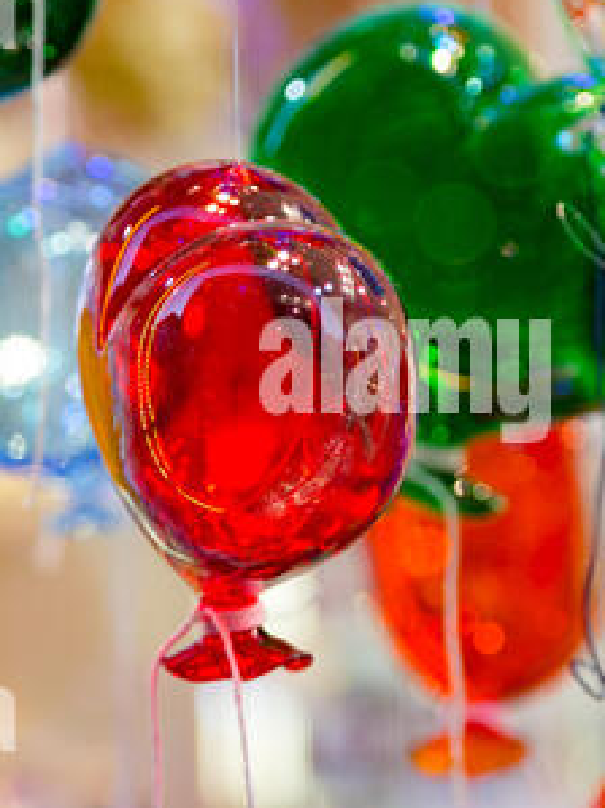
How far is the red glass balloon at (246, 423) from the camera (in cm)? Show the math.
Edge pixels: (198, 164), (308, 667)
Real size ≈ 10.7 cm
Size in the image = √((308 - 198)² + (667 - 164)²) = 515 px
Focal length ≈ 3450 px
Depth = focal length · real size / size in the image = 3450 · 10.7 / 515 = 71.7 cm
